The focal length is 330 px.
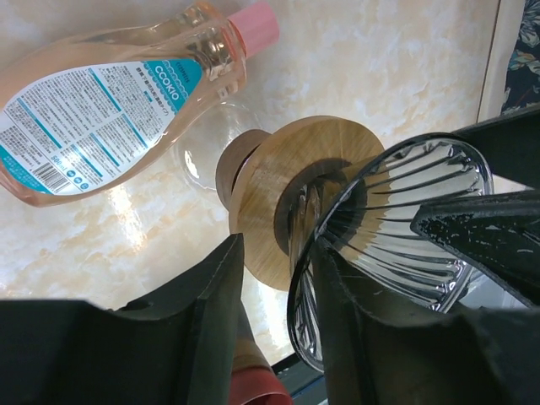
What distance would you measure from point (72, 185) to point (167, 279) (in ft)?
0.468

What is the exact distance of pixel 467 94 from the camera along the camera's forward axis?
0.423 metres

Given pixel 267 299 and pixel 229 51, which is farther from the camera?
pixel 267 299

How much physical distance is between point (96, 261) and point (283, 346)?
0.878 ft

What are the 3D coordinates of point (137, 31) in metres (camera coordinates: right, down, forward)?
(-0.083, -0.104, 0.197)

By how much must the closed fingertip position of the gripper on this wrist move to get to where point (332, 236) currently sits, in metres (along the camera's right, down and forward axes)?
(0.032, 0.000, 0.038)

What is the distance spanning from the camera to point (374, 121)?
0.365 m

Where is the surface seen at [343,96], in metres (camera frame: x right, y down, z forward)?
(0.070, -0.108, 0.333)

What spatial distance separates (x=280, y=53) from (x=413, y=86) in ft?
0.578

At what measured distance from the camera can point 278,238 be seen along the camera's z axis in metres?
0.166

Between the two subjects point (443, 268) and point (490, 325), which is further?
point (443, 268)

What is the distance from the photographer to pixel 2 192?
0.226m

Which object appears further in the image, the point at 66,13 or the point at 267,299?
the point at 267,299

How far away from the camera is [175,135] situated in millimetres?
229

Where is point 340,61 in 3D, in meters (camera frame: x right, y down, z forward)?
(0.064, -0.137, 0.316)

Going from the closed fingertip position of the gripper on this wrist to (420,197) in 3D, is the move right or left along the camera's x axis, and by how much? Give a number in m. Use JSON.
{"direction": "right", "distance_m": 0.070}

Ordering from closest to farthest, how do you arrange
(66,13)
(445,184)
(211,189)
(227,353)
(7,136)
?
(227,353) < (445,184) < (7,136) < (66,13) < (211,189)

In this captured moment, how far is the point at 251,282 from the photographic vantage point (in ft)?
1.205

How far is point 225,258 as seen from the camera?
0.111 m

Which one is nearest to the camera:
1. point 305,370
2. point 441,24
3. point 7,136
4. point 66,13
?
point 7,136

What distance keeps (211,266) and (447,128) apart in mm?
426

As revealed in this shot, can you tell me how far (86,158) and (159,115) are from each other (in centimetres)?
5.1

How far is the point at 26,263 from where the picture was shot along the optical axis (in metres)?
0.250

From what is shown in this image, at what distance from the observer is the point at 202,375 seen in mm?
74

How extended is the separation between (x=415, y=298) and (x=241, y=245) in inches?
3.70

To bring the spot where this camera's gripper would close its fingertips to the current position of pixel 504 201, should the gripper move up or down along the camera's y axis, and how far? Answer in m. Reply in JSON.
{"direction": "up", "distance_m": 0.020}

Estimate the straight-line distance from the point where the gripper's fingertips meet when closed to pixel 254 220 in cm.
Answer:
1.7
